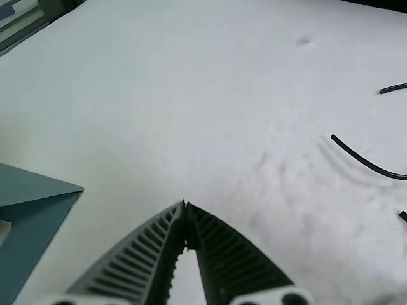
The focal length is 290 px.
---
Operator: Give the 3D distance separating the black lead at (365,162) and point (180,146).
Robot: 173 mm.
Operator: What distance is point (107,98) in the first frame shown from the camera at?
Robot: 359 mm.
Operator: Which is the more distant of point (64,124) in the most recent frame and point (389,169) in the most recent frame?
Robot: Point (64,124) in the most recent frame.
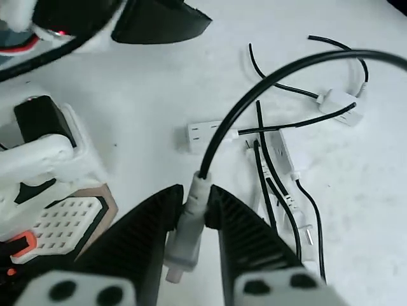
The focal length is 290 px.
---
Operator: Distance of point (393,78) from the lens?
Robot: 378 mm.
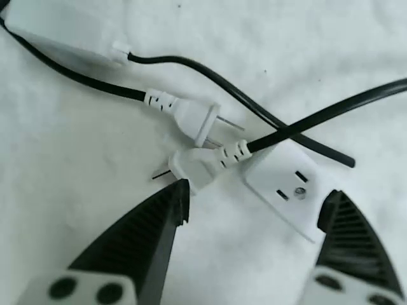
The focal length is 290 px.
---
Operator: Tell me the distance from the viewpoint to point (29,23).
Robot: 129 mm.
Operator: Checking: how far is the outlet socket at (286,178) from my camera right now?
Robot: 130 mm.
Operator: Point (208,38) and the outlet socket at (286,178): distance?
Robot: 80 mm.
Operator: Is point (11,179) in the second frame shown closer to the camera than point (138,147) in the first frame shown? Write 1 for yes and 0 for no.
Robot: 1
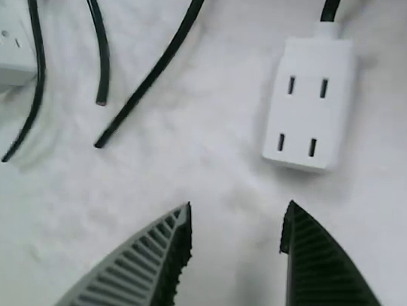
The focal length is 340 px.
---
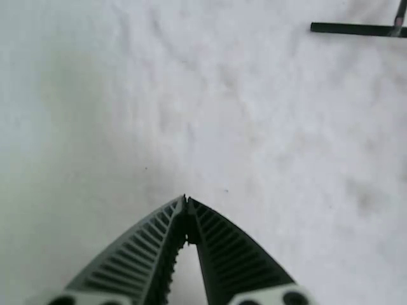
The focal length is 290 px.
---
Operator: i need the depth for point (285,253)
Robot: 150 mm.
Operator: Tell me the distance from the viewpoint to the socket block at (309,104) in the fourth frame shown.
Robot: 124 mm.
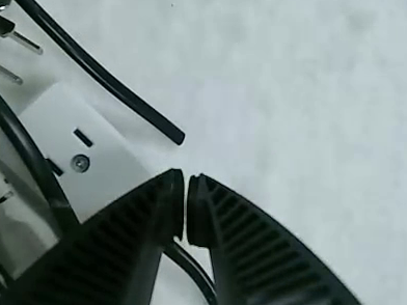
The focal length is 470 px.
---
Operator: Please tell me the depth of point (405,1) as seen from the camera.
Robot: 180 mm.
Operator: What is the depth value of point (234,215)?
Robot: 111 mm.
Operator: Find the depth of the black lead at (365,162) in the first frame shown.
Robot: 252 mm.
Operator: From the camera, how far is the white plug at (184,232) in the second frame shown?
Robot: 127 mm.
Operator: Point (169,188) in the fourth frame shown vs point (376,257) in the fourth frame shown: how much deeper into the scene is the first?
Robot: 46 mm.
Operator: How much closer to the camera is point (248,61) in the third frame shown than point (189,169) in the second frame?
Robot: 167 mm.
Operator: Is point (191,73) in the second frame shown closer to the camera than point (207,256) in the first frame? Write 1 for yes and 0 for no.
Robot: 0
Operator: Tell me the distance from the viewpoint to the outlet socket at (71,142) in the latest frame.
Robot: 140 mm.
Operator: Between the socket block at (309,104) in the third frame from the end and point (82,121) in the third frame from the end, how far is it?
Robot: 136 mm.
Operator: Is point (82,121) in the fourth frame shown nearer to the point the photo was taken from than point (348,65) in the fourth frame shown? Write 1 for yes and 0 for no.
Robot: 0
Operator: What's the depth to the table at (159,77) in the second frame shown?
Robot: 361 mm.
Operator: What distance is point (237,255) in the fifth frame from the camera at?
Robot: 92 mm.
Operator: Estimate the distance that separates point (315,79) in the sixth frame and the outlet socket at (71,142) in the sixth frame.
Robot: 90 mm.
